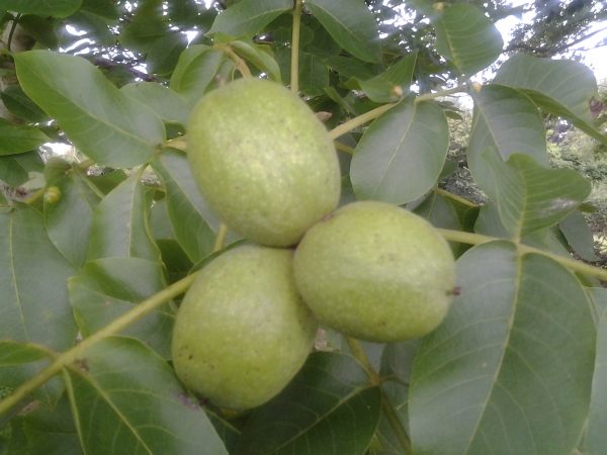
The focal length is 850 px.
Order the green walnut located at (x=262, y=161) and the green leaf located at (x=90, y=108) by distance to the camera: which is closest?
That would be the green walnut.
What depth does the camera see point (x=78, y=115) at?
Roughly 0.297 m from the viewpoint.
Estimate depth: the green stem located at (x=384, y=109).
About 0.322 m from the camera.
